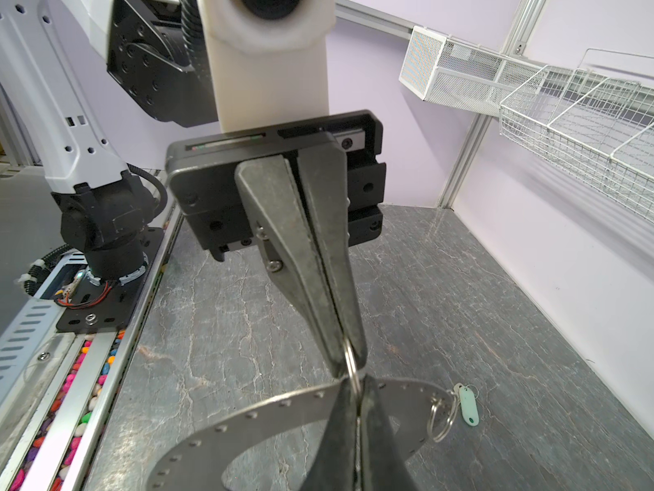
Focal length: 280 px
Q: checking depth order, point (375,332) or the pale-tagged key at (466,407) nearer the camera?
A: Closer: the pale-tagged key at (466,407)
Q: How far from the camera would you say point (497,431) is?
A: 13.8 in from the camera.
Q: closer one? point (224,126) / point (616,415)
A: Point (224,126) is closest.
